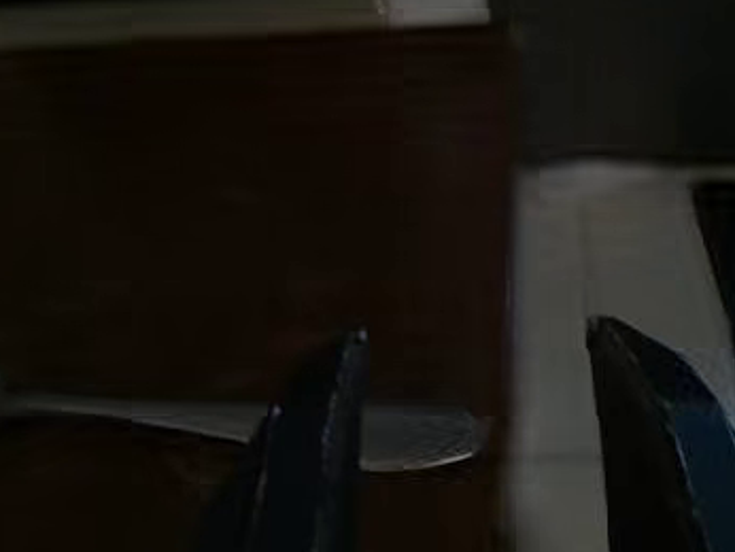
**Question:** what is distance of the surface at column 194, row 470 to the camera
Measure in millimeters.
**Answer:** 196

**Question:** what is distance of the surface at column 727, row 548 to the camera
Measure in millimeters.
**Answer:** 69

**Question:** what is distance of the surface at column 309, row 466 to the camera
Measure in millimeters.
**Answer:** 81

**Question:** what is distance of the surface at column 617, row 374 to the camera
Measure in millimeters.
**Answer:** 101

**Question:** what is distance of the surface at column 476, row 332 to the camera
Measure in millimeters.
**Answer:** 218

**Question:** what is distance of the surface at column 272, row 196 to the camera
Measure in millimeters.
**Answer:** 277

